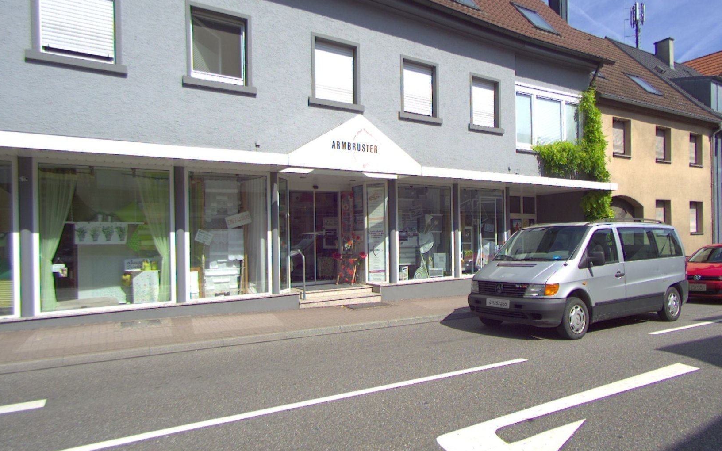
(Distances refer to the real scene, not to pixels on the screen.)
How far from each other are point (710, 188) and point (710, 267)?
1057 cm

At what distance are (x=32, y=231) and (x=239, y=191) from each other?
3.66 metres

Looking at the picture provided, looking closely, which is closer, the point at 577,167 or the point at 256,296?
the point at 256,296

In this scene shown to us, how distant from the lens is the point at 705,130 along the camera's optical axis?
728 inches

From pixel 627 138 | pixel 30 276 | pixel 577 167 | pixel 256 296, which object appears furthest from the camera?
pixel 627 138

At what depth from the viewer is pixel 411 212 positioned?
11.6 meters

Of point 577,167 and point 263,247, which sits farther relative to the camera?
point 577,167

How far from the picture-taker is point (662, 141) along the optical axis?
670 inches

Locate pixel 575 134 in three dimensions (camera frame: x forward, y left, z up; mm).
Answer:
(14298, -7005, 2876)

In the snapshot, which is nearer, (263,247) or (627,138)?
(263,247)

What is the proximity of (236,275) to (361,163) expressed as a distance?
11.6 feet

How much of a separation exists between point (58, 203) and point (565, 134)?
13.7 metres

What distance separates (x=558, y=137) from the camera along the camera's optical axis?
13899 mm

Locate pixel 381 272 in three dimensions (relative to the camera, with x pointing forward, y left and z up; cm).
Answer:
(1063, -50, -111)

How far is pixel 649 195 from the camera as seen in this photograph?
1628 centimetres

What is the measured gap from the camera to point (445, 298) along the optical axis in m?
10.2

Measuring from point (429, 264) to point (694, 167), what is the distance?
13.9m

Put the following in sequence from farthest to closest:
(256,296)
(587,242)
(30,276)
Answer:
1. (256,296)
2. (587,242)
3. (30,276)

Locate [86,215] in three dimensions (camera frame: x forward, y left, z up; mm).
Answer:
(7780, 4901, 171)

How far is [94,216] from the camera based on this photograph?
7.67 metres

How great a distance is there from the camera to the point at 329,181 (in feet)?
36.4

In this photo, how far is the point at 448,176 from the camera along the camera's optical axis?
11.4 m

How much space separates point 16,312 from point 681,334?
33.0 feet
